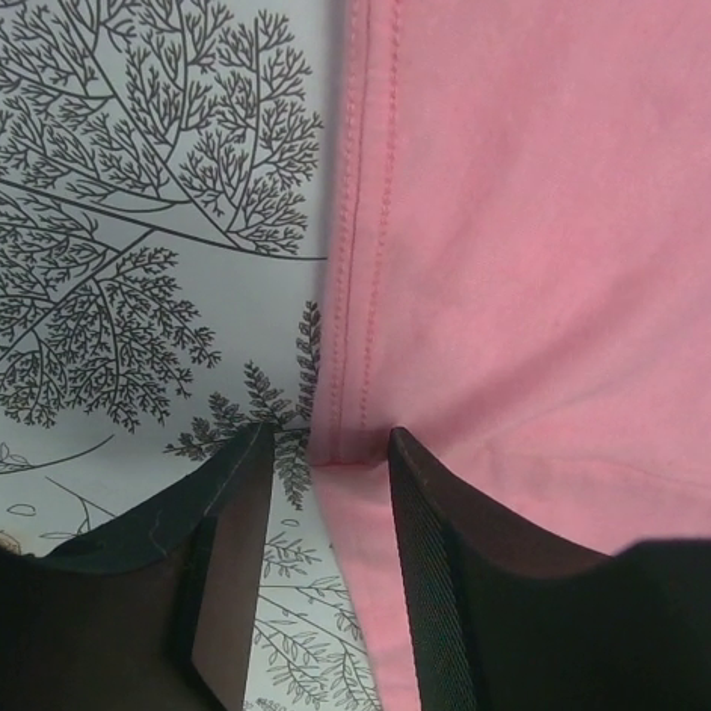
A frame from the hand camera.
From the end effector fingertips to the pink cloth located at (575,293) it is 69 mm.
